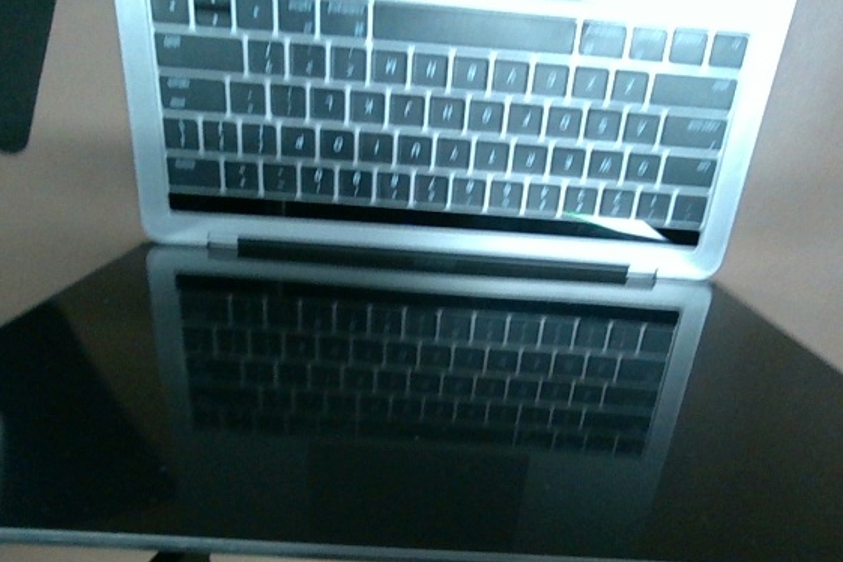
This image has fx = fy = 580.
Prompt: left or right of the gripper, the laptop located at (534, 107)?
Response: right

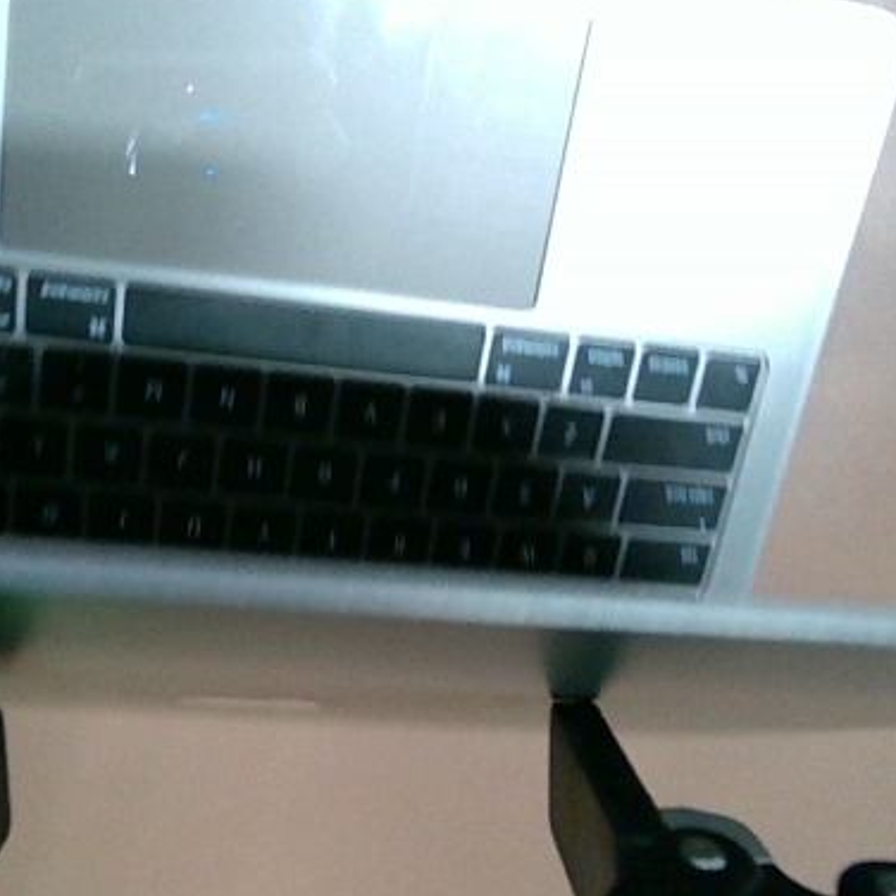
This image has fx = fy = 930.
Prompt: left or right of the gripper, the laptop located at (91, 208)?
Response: left

